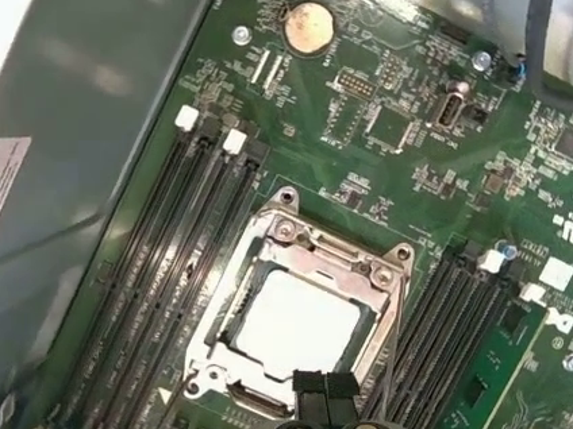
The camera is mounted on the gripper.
In the depth comparison of pixel column 514, row 398 and pixel column 454, row 107, the closer one is pixel column 454, row 107.
Between pixel column 169, row 397 and pixel column 233, row 131, the one that lies farther from the camera is pixel column 169, row 397.
From the lens, pixel column 241, row 371 is about 24 cm away.
Looking through the camera, pixel column 502, row 386 is about 21 cm away.
The camera's distance to pixel column 252, row 359 comes out to 23 cm.
The actual distance between pixel column 514, row 398 and pixel column 252, row 359 is close to 12 cm.
